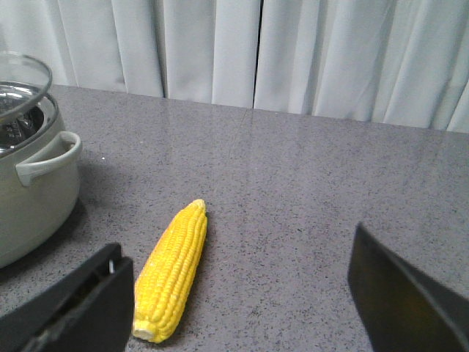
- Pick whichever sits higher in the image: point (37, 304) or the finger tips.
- the finger tips
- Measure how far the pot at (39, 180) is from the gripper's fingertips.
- ~0.312 m
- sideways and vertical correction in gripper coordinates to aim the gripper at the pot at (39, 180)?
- 0.195 m left / 0.067 m down
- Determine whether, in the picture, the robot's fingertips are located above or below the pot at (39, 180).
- below
